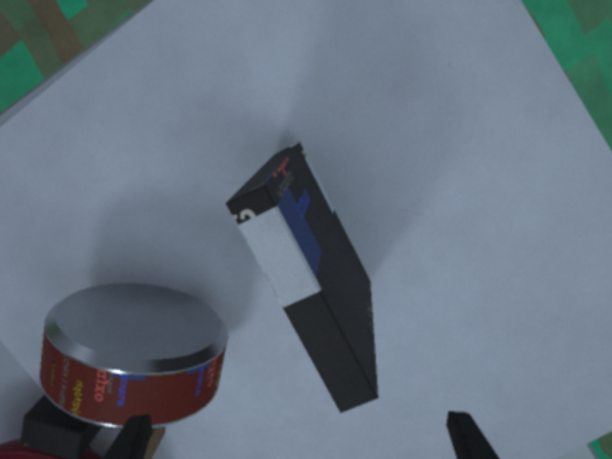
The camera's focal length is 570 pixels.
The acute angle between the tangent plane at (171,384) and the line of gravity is 51 degrees.
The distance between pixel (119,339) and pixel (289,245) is 11.1 cm.
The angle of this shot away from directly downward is 16 degrees.
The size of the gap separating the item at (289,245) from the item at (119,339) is 5.6 cm.
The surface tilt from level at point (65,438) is 1 degree.
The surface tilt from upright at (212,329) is 0 degrees.
